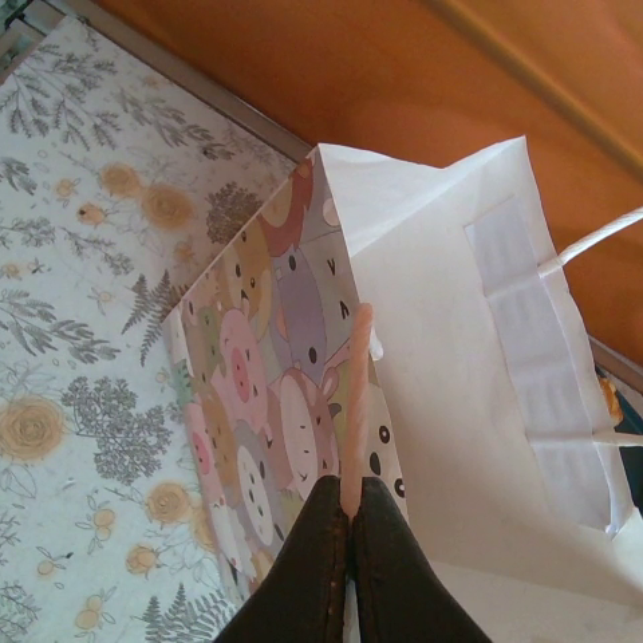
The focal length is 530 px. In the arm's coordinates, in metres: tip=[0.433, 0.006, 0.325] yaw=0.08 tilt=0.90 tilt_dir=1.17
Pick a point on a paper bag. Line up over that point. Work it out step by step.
Paper bag: at (405, 220)
Spot straight below the gripper: (118, 492)
Error right in the image ≈ 0.076 m
Error up in the image ≈ 0.115 m
Image right, in the arm's axes = (cos(yaw), sin(yaw)) = (cos(0.08), sin(0.08)) = (0.997, 0.080)
Image up, in the arm's axes = (-sin(yaw), cos(yaw)) = (-0.080, 0.997)
Move = error right · image right + error up · image up = 0.076 · (0.997, 0.080) + 0.115 · (-0.080, 0.997) = (0.067, 0.121) m
Target = tip + move = (0.433, 0.006) + (0.067, 0.121) = (0.500, 0.127) m
Distance to move = √(0.067² + 0.121²) = 0.138 m
Lined up already (within 0.02 m)? 0.138 ≥ 0.02, so no
